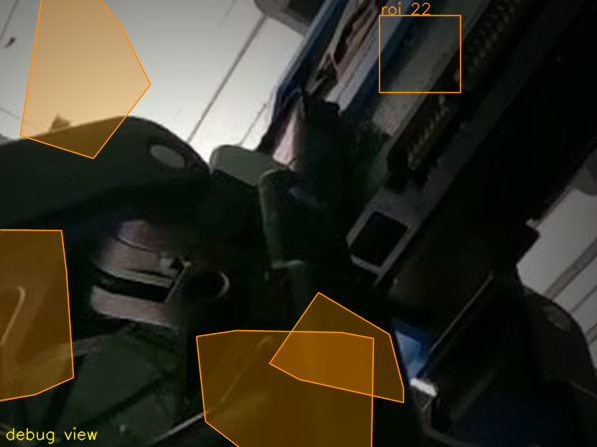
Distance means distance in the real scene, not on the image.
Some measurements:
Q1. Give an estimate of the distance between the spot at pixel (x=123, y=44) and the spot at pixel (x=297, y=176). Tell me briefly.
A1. Around 309 millimetres, point to point.

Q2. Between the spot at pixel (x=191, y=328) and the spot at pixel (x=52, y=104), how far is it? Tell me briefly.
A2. About 344 millimetres.

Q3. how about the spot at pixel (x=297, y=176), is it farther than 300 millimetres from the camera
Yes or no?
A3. no

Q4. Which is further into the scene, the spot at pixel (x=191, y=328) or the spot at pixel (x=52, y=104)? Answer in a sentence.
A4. It's the spot at pixel (x=52, y=104).

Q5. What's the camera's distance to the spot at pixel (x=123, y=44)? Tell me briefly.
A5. Approximately 407 millimetres.

